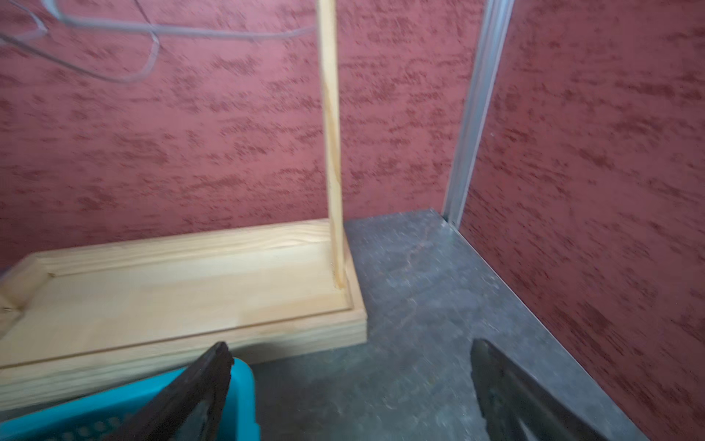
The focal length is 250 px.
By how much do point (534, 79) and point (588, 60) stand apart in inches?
3.13

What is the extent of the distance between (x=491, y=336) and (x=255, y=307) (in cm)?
36.7

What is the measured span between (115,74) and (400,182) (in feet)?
1.794

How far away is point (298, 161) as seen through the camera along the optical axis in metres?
0.515

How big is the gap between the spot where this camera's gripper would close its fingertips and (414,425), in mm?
261

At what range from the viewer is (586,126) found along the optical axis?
0.333 metres

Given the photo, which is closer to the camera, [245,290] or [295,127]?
[245,290]

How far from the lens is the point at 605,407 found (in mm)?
290

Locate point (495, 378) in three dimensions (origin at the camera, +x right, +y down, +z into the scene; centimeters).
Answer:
(4.7, 4.8, 7.9)

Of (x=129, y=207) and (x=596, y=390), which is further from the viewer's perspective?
(x=129, y=207)

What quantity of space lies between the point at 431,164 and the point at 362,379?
446 mm

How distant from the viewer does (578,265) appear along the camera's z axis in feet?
1.191

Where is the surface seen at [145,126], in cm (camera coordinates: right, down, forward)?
(-35.5, -14.5, 43.4)

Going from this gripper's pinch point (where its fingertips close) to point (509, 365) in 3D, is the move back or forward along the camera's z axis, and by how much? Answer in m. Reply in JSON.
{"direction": "back", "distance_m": 0.017}

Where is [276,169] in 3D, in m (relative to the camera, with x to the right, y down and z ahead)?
(-0.149, -0.089, 0.516)

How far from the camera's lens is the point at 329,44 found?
0.258m

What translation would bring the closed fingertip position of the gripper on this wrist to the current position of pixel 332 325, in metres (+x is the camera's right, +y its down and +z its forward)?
(-0.021, 0.086, 0.234)

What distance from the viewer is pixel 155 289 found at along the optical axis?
434 millimetres

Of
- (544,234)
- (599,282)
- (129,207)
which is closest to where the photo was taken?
(599,282)

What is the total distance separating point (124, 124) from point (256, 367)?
437 millimetres

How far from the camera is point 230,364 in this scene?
0.313 feet

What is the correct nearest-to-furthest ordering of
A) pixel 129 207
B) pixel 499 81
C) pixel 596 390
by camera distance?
pixel 596 390 → pixel 499 81 → pixel 129 207

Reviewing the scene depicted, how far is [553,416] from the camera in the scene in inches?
2.40

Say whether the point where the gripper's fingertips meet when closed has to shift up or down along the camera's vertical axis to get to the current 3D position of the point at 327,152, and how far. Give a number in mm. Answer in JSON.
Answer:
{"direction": "up", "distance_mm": 126}

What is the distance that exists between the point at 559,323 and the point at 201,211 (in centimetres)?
69.3

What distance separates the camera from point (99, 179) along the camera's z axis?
0.463m

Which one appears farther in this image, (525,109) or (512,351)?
(525,109)
